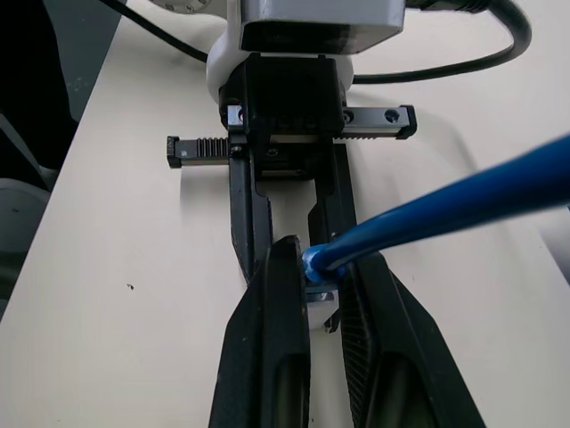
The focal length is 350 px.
### Check: pixel column 165, row 37 nearer than 10 in to camera?
Yes.

### Check whether the distance from the camera to pixel column 389, row 311 is below 1.2 in.
No.

### Please determine whether pixel column 453, row 168 is closer to the camera than pixel column 177, row 228.
No.

### quick q: pixel column 389, row 13 farther from cam than pixel column 118, row 71?
No.

### Could you estimate how far pixel column 291, row 32 is from the camera, in inches?
Approximately 3.4 in.

